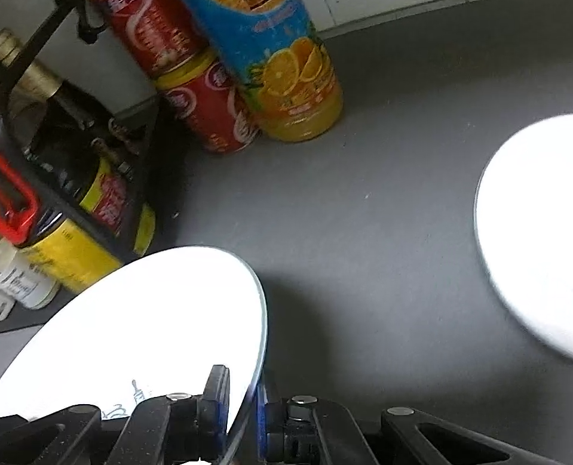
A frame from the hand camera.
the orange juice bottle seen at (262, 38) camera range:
28.9 centimeters
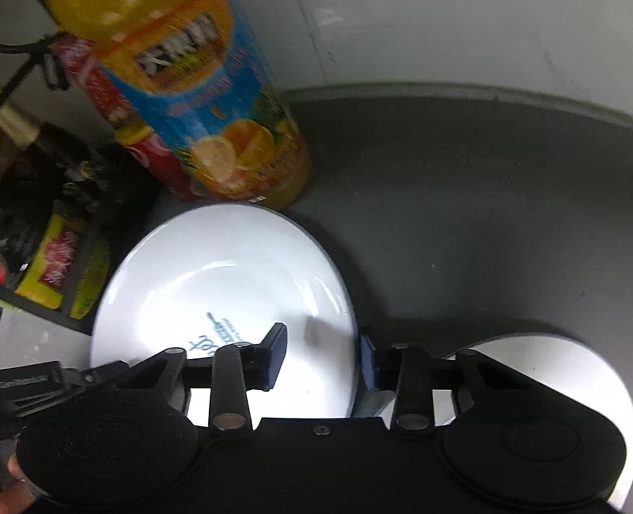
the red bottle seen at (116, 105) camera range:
16.6 centimeters
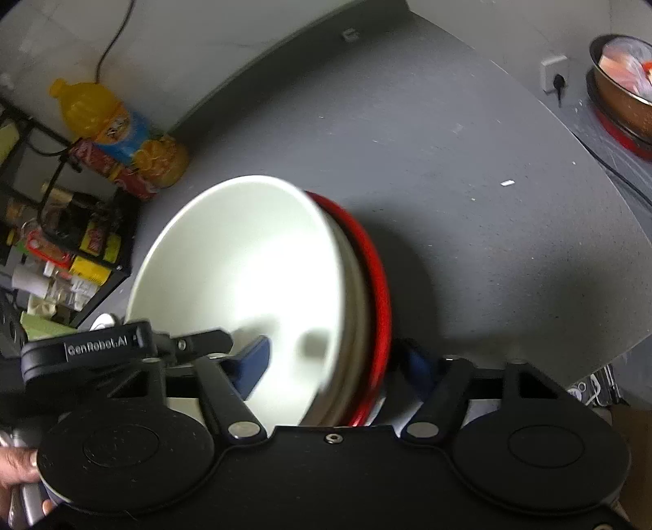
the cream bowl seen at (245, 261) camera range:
19.7 centimeters
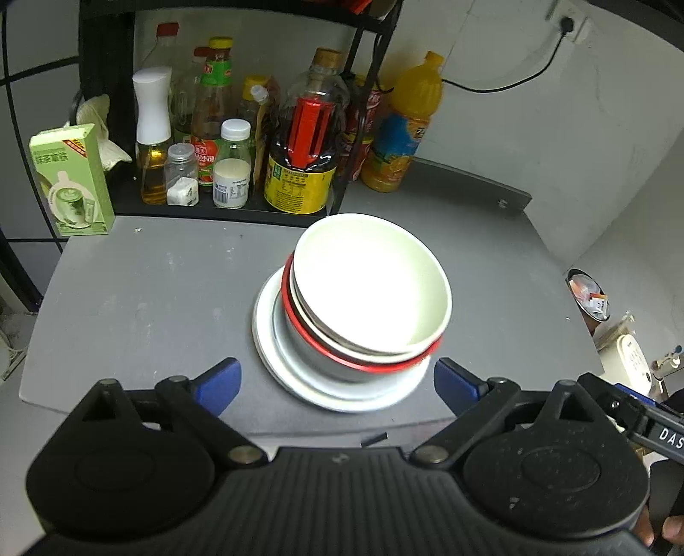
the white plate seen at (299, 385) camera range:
28.9 centimeters
